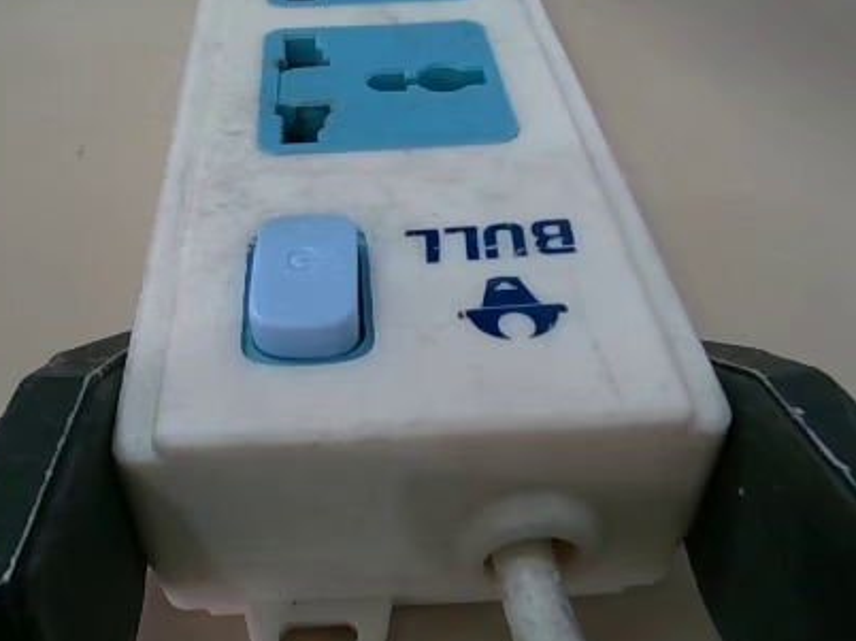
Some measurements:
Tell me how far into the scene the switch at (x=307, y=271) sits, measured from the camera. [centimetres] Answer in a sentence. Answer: The distance between the lens and the switch at (x=307, y=271) is 8.1cm.
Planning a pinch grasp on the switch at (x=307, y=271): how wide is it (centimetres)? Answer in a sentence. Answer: The switch at (x=307, y=271) measures 1.0cm across.
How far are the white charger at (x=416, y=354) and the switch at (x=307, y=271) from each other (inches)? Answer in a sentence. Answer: The actual distance between the white charger at (x=416, y=354) and the switch at (x=307, y=271) is close to 0.5in.
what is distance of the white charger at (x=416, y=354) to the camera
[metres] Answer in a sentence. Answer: The depth of the white charger at (x=416, y=354) is 0.077m.
